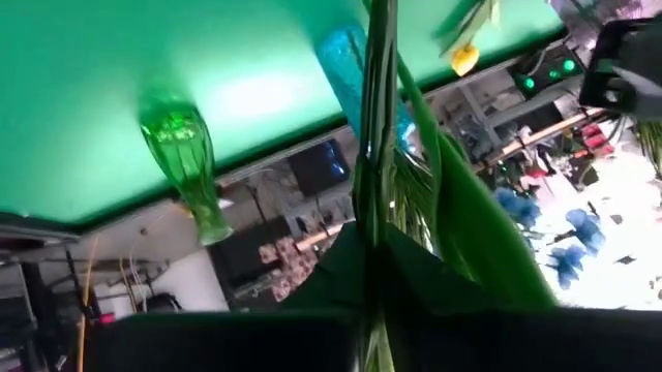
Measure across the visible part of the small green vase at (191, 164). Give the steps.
Physical size ~ 14.8 cm
Edge pixels: (157, 96), (227, 235)
Size in pixels = sqrt((227 - 157)**2 + (235 - 96)**2) = 156 px
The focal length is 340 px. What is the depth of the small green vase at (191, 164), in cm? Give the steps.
Depth = focal length * physical size / size in pixels = 340 * 14.8 / 156 = 32.3 cm
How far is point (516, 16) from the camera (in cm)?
46.8
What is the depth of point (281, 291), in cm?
307.3
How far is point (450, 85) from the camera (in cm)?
57.0
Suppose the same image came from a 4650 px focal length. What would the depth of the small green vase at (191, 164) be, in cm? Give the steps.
Depth = focal length * physical size / size in pixels = 4650 * 14.8 / 156 = 441.2 cm
